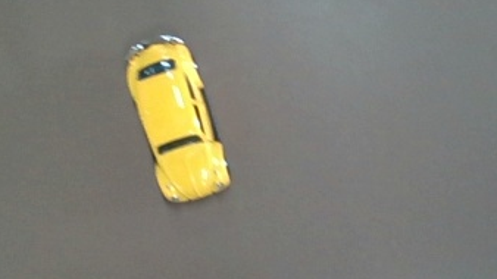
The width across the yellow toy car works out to 4.3 centimeters.
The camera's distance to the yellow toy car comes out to 35.6 centimeters.
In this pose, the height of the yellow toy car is 3.7 centimeters.
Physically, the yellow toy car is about 10.8 centimeters in length.
